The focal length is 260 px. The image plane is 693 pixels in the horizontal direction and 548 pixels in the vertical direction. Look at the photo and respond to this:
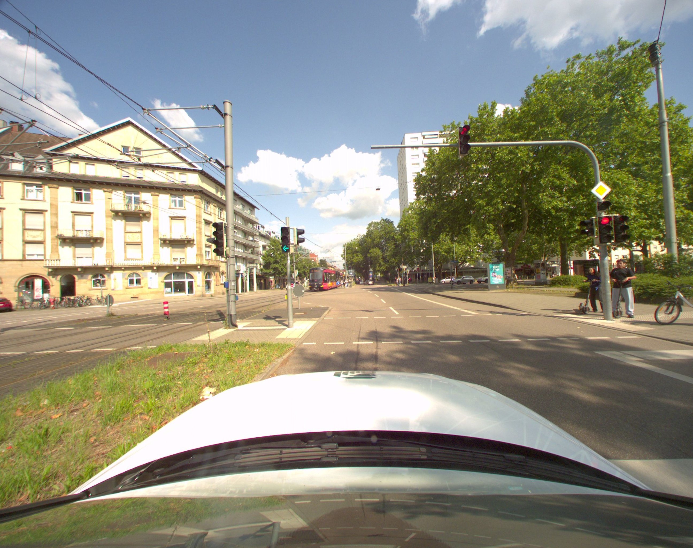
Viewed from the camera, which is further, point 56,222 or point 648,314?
point 56,222

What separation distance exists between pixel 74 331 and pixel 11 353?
11.8ft

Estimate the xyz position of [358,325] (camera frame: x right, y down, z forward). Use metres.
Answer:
(0.24, 1.69, 8.39)

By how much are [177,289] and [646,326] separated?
160 feet

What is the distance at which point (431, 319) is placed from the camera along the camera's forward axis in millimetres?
9478

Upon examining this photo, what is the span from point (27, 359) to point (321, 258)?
45.1 meters

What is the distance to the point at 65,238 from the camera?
3141 cm

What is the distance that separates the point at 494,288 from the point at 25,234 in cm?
5180

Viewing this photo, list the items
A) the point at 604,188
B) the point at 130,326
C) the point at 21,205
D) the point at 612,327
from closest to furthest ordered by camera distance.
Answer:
the point at 612,327 < the point at 604,188 < the point at 130,326 < the point at 21,205

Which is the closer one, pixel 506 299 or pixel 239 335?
pixel 239 335

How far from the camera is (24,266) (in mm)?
30493

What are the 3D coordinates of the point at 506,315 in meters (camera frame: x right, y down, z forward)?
(5.86, 1.59, 9.81)

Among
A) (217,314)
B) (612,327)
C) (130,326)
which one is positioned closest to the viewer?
(612,327)

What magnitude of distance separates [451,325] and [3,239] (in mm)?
48857

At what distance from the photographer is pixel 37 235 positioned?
102 feet

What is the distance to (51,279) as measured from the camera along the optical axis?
3135 cm

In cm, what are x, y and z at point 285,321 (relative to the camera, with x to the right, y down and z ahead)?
(-243, 178, 954)

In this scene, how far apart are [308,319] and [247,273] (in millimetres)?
48849

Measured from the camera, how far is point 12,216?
30.3 metres

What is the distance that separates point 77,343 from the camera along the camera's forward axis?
7.33m

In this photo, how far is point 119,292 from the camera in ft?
111

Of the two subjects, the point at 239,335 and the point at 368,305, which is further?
the point at 368,305

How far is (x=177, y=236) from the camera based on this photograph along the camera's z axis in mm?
36602
